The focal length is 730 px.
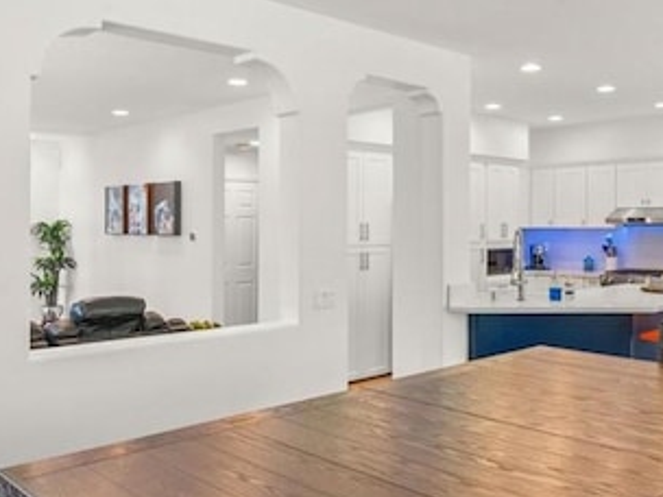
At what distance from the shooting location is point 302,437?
6.37 ft

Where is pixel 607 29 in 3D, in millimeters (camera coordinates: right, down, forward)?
(1633, -1303, 4229)

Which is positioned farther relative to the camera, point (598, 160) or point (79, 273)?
point (79, 273)

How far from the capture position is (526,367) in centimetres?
278

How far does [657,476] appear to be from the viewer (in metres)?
1.48

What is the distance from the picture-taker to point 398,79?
15.1ft

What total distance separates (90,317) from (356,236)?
8.93 ft

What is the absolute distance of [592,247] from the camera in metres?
8.24

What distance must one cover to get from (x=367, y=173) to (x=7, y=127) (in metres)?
3.98

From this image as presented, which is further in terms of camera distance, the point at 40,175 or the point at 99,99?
the point at 40,175

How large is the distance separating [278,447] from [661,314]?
13.4 ft

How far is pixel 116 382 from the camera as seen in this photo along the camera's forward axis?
3.45 metres

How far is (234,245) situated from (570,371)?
549cm

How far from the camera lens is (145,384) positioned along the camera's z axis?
11.6ft

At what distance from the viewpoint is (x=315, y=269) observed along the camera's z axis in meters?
4.16

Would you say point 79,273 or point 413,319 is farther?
point 79,273

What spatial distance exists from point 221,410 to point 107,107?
183 inches

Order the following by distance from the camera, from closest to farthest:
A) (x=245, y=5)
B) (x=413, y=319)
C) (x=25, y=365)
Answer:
(x=25, y=365) → (x=245, y=5) → (x=413, y=319)

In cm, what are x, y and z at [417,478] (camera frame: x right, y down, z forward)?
(19, 51, 158)

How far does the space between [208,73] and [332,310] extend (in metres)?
2.46

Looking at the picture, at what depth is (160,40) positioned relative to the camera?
150 inches

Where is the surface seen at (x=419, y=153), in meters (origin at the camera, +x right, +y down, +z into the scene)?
(0.63, -0.65, 5.12)

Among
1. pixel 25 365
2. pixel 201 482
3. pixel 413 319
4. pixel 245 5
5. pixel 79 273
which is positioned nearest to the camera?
pixel 201 482
